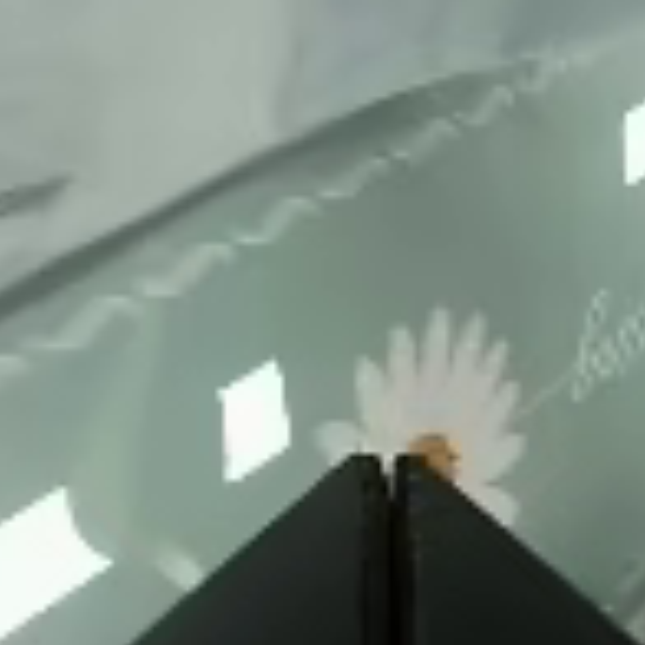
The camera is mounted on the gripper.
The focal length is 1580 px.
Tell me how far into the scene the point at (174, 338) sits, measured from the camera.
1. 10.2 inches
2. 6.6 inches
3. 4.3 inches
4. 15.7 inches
4. 15.7 inches
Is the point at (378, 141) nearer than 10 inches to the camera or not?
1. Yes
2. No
2. No
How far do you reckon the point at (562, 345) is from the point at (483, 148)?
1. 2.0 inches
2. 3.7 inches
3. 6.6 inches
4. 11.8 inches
2. 3.7 inches
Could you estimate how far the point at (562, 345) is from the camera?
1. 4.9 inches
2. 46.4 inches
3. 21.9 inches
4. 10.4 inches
3. 21.9 inches
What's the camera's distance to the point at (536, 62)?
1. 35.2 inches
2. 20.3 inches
2. 20.3 inches
